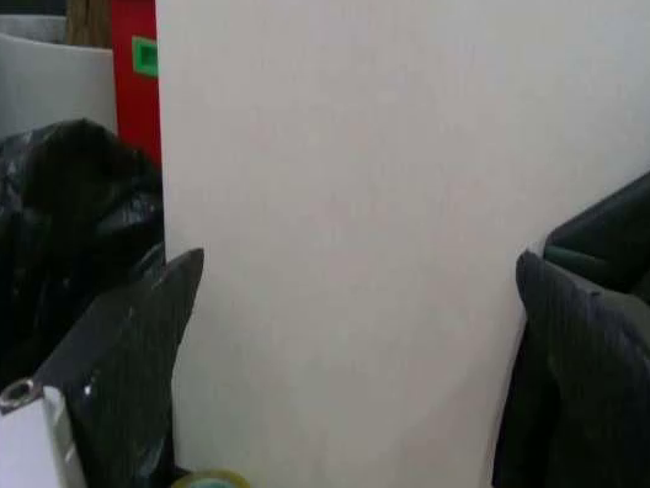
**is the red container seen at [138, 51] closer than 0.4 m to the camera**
no

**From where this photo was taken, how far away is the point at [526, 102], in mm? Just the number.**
403

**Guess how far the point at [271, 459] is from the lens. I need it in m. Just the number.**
0.603

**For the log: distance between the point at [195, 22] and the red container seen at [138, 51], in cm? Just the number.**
22.1

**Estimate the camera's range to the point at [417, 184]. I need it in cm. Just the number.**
44.7

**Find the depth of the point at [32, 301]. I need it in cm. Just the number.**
43.4

